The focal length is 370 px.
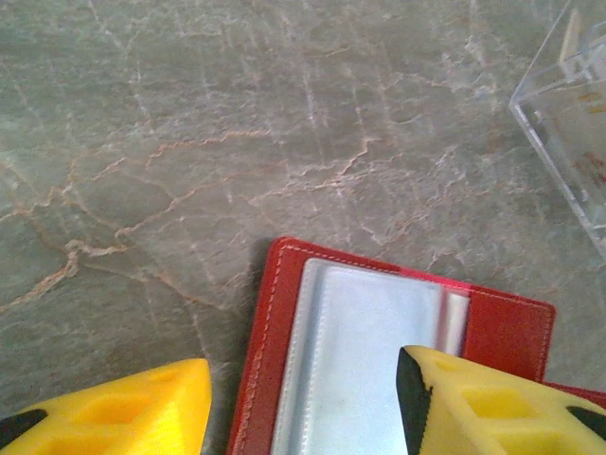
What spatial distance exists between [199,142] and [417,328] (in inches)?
4.15

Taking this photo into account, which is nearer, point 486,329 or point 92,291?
point 92,291

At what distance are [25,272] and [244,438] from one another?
7.8 centimetres

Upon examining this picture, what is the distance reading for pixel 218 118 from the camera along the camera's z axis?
0.389 feet

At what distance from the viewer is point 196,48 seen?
0.12 metres

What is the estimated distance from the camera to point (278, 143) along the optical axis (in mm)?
129

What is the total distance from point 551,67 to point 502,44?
2.8 centimetres

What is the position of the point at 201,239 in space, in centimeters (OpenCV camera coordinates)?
(-3.0, 0.3, 11.5)

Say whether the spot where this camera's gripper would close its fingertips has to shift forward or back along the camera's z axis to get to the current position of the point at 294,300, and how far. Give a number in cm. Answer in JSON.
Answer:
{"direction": "forward", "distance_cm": 2.8}

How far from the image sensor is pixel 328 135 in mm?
138

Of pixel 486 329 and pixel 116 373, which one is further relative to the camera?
pixel 486 329

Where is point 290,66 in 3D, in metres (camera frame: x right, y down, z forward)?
(-0.003, -0.057, 0.131)

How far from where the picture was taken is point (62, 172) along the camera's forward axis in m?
0.10

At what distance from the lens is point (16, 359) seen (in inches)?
3.65

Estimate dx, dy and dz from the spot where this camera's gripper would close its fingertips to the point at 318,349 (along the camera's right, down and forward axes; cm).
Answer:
(0.5, 0.5, 2.9)

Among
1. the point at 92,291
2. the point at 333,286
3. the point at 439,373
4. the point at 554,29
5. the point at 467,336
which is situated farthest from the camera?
the point at 554,29

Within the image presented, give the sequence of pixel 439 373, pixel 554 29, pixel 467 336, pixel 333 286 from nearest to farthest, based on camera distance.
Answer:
pixel 439 373 → pixel 333 286 → pixel 467 336 → pixel 554 29

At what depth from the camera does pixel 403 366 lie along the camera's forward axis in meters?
0.09

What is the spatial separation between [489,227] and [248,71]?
0.14 metres

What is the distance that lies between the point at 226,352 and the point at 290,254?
37 millimetres

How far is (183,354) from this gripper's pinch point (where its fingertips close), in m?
0.04

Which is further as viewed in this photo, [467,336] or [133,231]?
[467,336]

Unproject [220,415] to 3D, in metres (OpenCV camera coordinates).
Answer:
(-0.025, 0.059, 0.117)

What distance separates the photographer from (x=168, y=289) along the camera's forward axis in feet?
0.36

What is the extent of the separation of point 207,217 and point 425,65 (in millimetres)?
118

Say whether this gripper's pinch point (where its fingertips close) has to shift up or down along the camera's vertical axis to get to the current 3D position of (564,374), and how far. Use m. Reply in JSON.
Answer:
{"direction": "down", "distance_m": 0.049}

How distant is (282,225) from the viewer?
0.422 ft
